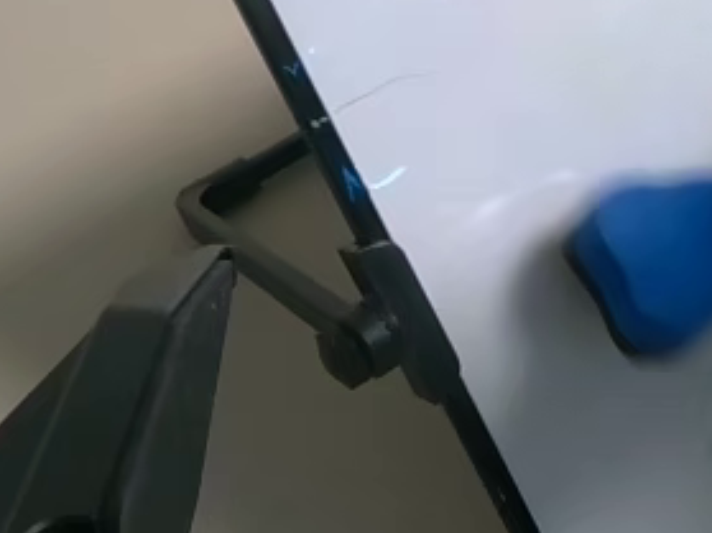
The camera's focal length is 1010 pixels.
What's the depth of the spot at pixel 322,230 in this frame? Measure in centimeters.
28.8 centimeters
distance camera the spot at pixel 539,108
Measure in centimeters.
19.9 centimeters
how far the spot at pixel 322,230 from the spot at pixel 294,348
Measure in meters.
0.035 meters
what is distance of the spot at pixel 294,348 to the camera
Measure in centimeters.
27.8 centimeters
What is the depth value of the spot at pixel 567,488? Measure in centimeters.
21.5 centimeters
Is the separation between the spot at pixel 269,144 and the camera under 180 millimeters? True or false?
false
